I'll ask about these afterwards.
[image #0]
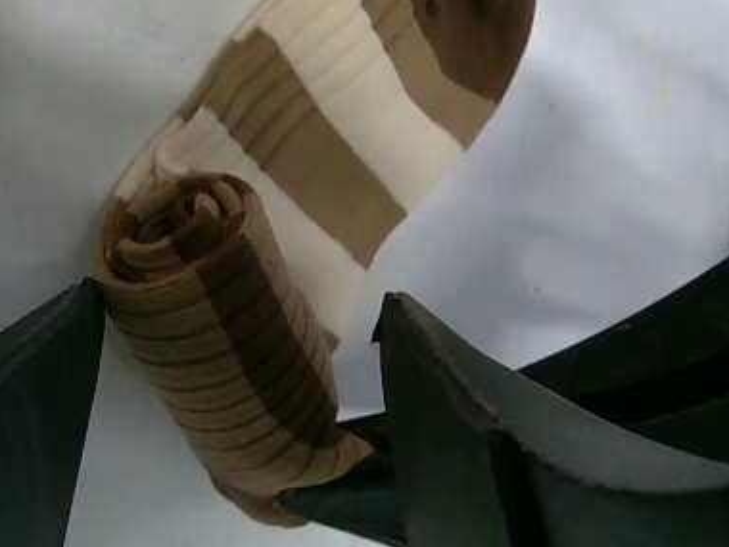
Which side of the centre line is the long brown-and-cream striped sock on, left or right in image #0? Left
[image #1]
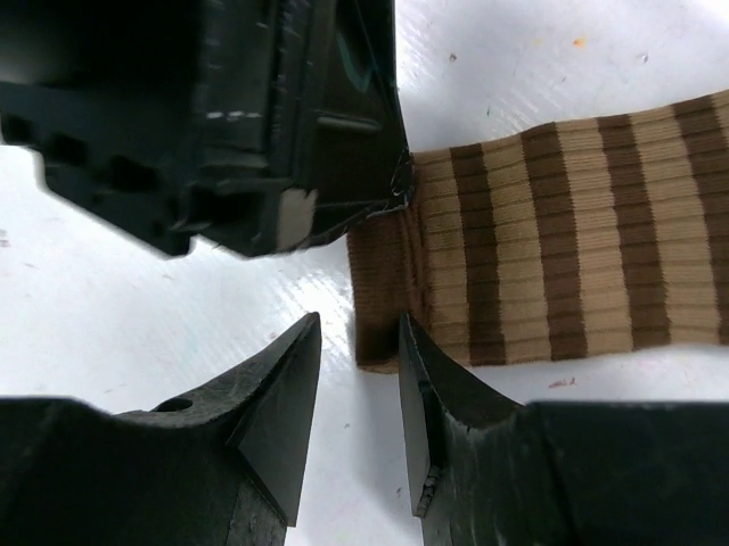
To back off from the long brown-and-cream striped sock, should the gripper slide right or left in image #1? Left
